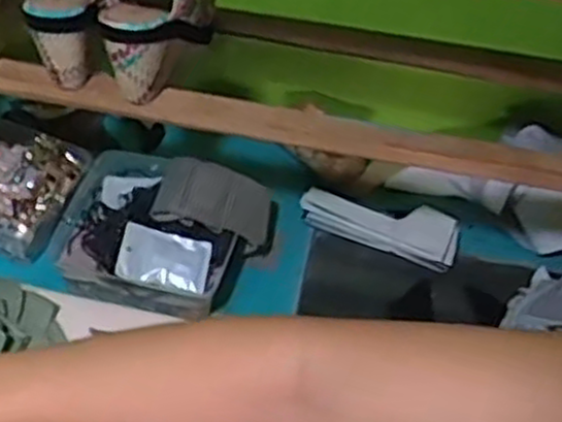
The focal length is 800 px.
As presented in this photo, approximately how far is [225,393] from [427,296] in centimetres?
59.7

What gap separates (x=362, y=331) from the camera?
0.385 meters

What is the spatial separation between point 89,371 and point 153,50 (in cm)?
39.8

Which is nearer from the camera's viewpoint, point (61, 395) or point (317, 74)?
point (61, 395)

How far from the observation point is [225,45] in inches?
40.94

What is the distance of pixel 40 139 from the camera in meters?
0.987

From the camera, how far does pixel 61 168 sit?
95.5 cm

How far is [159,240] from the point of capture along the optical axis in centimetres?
88.5

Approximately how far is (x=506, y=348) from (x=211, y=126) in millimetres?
488

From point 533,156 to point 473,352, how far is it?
0.466m

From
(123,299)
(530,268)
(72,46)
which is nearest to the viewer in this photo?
(72,46)

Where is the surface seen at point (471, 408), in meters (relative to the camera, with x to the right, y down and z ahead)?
(0.078, 0.081, 0.329)

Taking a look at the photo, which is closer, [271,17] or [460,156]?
[460,156]

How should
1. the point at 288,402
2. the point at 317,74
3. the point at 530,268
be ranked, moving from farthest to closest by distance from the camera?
the point at 317,74 → the point at 530,268 → the point at 288,402

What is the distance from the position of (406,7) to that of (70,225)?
44.9cm

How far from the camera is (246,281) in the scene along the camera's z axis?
0.953 m

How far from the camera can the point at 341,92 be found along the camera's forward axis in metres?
1.144

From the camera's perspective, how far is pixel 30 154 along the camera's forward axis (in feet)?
3.189

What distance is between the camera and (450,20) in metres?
0.896

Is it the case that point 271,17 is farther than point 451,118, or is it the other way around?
point 451,118

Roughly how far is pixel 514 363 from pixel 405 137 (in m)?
0.451

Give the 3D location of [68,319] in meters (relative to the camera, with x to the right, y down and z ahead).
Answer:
(-0.194, 0.099, 0.713)

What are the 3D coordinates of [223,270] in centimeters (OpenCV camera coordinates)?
(-6.6, 6.8, 89.8)
